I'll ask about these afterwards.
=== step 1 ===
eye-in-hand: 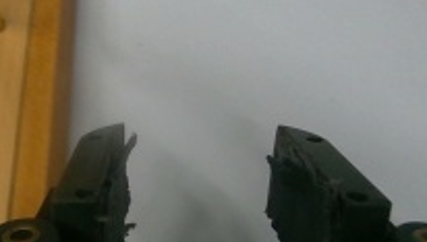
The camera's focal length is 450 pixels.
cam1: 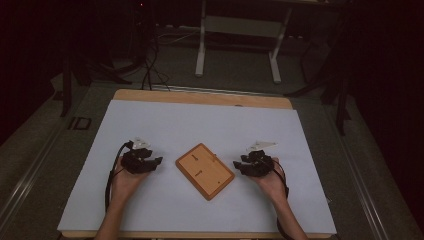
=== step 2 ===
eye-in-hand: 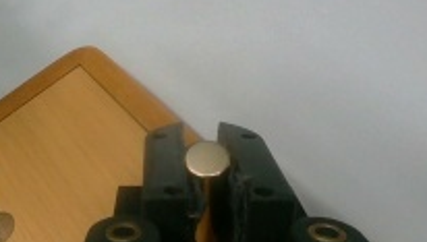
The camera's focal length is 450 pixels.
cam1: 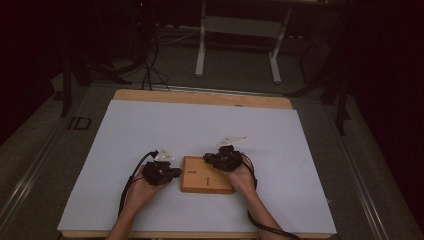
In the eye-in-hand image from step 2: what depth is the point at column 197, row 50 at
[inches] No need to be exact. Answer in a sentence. The distance from the camera to the point at column 197, row 50 is 7 inches.
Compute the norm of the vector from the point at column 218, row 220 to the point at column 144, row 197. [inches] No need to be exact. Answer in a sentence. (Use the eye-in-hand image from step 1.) Between the point at column 218, row 220 and the point at column 144, row 197, the distance is 1 inch.
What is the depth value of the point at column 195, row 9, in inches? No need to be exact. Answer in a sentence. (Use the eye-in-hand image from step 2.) Relative to the camera, the point at column 195, row 9 sits at a depth of 8 inches.
